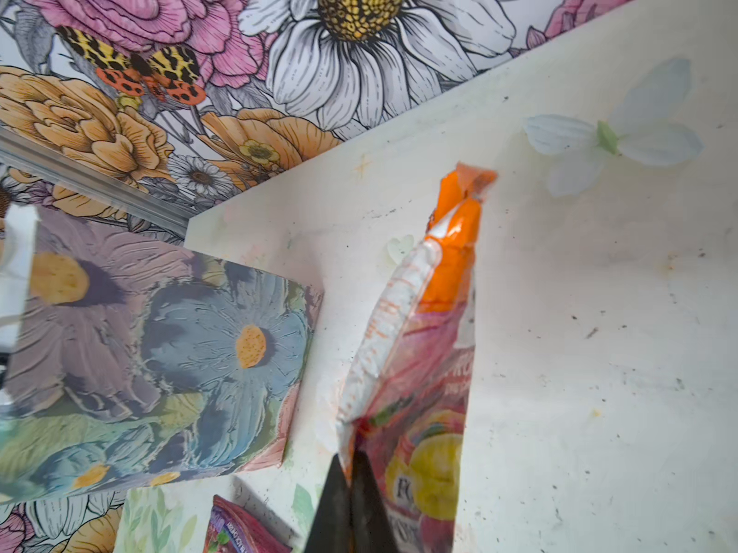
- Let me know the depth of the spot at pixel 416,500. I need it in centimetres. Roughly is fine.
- 9 centimetres
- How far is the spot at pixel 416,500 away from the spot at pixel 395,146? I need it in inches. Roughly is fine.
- 14 inches
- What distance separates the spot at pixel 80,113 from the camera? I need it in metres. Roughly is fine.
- 0.44 metres
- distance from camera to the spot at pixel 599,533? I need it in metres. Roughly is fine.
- 0.19 metres
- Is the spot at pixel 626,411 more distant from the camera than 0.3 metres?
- no
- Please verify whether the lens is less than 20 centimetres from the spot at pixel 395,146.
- no
